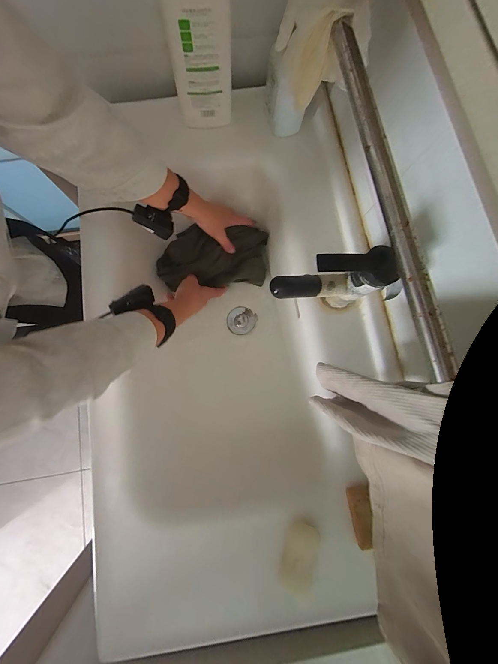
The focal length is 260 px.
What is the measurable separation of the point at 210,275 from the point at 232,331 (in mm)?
137

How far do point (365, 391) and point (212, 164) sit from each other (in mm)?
498

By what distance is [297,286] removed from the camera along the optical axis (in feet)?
1.074

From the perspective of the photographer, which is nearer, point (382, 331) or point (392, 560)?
point (392, 560)

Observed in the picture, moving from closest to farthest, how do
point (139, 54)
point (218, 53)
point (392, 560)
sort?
point (392, 560) < point (218, 53) < point (139, 54)

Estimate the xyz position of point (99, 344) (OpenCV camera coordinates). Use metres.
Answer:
(-0.167, 0.010, 0.283)

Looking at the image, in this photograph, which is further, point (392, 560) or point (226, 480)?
point (226, 480)

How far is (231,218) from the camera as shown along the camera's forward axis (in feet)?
1.703

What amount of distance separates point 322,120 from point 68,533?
1.695 metres

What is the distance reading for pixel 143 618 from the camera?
0.395 meters

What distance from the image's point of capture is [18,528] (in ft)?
3.954

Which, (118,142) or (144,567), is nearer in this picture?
(118,142)

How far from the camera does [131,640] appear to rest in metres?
0.389

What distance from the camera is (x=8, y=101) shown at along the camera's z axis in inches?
7.44

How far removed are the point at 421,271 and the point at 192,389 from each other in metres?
0.460

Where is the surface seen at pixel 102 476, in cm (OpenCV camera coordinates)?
(-23.6, 22.4, 42.8)

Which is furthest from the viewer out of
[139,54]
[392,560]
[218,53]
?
[139,54]

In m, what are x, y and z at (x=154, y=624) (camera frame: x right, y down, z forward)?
(-0.132, 0.394, 0.394)

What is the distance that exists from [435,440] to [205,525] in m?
0.376

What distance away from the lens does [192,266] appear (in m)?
0.514

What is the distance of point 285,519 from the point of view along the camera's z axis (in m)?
0.430

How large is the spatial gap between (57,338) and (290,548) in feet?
1.383

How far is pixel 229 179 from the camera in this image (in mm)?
511
